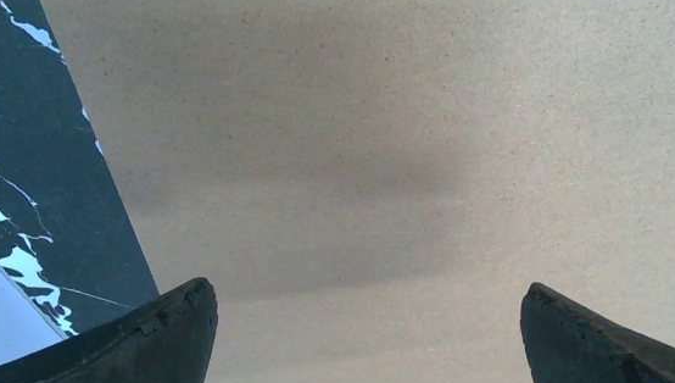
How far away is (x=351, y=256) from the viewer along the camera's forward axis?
194 millimetres

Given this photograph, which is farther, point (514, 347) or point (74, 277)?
point (514, 347)

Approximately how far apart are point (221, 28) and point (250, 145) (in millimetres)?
36

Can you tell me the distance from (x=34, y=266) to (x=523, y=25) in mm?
180

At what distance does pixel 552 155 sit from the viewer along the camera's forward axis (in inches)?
6.55

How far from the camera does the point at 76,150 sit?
16.1 centimetres

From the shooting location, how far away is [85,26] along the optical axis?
13.7 centimetres

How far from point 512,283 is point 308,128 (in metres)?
0.108

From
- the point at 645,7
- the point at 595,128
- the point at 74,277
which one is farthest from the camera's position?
the point at 74,277

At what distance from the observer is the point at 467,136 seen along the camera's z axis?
16.1 cm

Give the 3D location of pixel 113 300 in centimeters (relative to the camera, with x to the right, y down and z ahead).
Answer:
(-8.5, 4.2, 20.6)

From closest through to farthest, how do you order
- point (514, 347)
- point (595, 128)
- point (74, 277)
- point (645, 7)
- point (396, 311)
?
1. point (645, 7)
2. point (595, 128)
3. point (74, 277)
4. point (396, 311)
5. point (514, 347)

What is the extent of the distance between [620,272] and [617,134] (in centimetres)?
7.3

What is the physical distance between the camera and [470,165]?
168mm

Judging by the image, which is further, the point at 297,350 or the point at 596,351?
the point at 297,350

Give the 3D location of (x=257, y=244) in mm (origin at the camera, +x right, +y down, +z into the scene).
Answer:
(-28, 19, 189)

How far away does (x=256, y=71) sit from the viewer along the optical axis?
0.478 ft

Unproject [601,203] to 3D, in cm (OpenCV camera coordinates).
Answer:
(9.4, 0.4, 18.0)

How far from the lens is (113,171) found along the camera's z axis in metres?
0.166

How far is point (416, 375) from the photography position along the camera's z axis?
0.250 m

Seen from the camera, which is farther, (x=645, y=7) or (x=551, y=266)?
(x=551, y=266)

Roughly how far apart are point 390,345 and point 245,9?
15.8 centimetres

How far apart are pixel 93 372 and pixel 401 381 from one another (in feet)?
0.634
